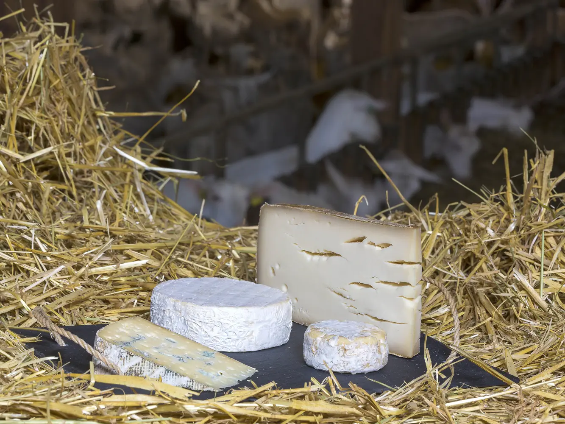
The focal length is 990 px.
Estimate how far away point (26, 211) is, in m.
1.032
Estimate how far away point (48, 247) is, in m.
1.005
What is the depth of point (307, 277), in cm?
95.8
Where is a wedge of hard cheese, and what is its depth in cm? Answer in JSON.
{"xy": [344, 269], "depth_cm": 93.0}
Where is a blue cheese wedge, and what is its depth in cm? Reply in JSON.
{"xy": [166, 357], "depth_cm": 82.8}
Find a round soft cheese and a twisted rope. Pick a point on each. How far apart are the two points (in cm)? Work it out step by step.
Round soft cheese: pixel (223, 313), depth ≈ 88.0 cm
Twisted rope: pixel (71, 337), depth ≈ 84.3 cm
Gap in the image plane ≈ 12.8 cm
Depth gap = 88.0 - 84.3 = 3.7 cm
Total distance = √(gap in the image plane² + depth gap²) = √(12.8² + 3.7²) = 13.3 cm
